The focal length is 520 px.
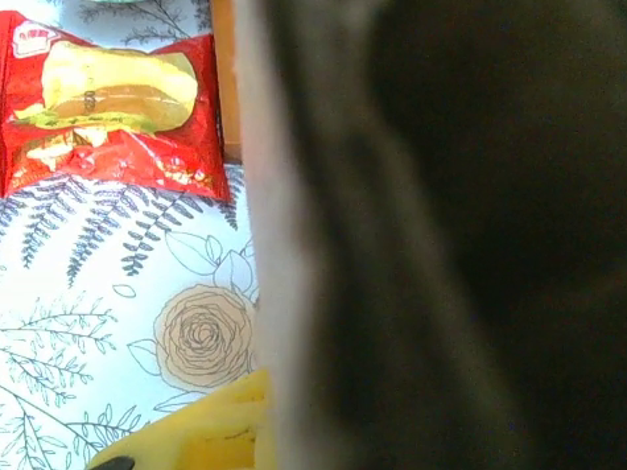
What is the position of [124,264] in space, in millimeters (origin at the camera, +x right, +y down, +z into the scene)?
(-74, 12, 200)

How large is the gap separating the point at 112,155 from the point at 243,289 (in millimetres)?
73

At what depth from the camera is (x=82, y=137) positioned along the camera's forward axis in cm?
18.9

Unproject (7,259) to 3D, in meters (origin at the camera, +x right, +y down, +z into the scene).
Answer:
(-0.117, 0.009, 0.192)

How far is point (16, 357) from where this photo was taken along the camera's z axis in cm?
18.1

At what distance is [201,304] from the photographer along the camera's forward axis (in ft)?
0.657

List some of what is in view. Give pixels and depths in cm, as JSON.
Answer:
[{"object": "red snack packet", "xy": [100, 123], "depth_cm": 19.0}]

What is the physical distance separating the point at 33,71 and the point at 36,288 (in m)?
0.085

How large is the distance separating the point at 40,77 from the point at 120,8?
6.8 centimetres

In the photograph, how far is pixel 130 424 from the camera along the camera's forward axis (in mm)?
181

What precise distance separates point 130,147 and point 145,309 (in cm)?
6.3

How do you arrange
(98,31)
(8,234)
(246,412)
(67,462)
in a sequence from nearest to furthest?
(246,412) < (67,462) < (8,234) < (98,31)

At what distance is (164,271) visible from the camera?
0.662ft

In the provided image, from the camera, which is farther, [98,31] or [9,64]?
[98,31]

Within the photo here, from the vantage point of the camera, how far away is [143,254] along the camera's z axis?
0.665 ft

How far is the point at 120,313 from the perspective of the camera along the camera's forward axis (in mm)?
193

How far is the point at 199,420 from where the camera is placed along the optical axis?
0.242ft

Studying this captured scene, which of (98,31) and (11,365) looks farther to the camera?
(98,31)
